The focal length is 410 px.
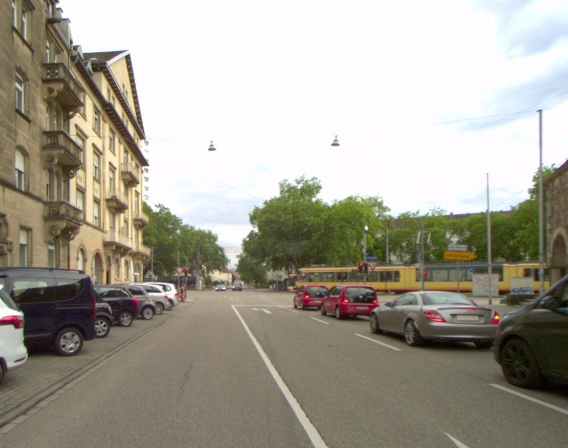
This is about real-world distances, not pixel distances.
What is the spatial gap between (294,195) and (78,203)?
176 ft

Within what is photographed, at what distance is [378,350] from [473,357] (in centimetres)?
193

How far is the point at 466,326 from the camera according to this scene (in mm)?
9458

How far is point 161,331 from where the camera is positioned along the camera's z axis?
1354 centimetres

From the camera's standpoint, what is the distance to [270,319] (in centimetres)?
1824

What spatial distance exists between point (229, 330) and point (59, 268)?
1262cm

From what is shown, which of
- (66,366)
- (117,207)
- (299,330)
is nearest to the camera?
(66,366)

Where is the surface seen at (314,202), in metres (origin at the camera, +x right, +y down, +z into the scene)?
(4.35, -3.42, 75.50)

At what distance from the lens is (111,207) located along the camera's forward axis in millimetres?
31352

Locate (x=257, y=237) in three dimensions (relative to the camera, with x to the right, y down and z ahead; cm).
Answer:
(-563, 275, 7749)

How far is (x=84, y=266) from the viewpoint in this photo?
2511cm

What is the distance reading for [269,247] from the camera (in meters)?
73.4

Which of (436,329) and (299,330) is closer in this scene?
(436,329)

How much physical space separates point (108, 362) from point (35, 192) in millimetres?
14284

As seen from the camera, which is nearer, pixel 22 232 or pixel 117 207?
pixel 22 232

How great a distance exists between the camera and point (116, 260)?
32.8 meters

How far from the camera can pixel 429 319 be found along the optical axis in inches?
376

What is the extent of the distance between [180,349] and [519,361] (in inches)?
272

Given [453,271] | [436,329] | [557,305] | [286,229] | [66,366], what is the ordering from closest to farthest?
[557,305] < [66,366] < [436,329] < [453,271] < [286,229]

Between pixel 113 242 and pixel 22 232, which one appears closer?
pixel 22 232

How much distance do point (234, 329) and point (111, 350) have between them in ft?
19.2

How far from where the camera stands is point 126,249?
112 feet

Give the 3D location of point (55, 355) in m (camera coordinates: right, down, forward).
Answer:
(-5.11, 2.89, 7.94)
